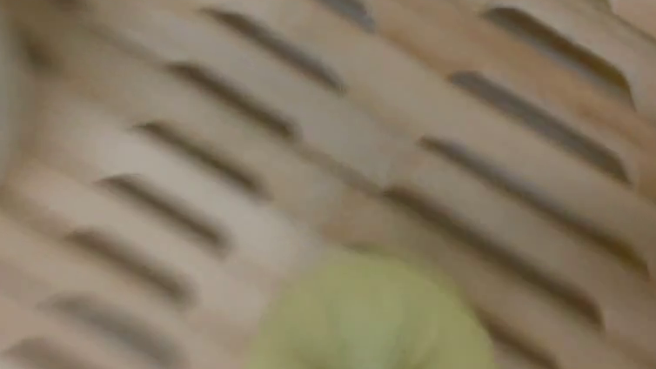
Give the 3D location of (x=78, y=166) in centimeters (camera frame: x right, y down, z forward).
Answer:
(-5.2, -0.4, 16.4)

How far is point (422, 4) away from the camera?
16.7 centimetres

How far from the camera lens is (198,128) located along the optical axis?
0.542ft

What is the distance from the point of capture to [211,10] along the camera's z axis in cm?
16.8

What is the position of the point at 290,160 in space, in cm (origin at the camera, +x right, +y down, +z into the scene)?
(-0.8, -0.5, 16.5)

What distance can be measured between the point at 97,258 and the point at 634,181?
0.370ft

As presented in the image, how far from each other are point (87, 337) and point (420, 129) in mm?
82

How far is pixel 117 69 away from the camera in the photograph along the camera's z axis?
16.6cm

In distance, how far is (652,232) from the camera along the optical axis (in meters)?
0.165

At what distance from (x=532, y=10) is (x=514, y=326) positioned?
6.6cm

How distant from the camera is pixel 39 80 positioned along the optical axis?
16.5 centimetres

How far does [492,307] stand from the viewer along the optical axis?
0.538 ft

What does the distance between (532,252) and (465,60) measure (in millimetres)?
42

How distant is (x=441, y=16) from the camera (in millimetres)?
167

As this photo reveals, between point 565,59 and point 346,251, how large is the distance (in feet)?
0.197

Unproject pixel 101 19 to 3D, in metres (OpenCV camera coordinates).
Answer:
(-0.047, -0.034, 0.166)

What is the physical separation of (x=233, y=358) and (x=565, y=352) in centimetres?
6.9

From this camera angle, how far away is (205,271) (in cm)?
16.3
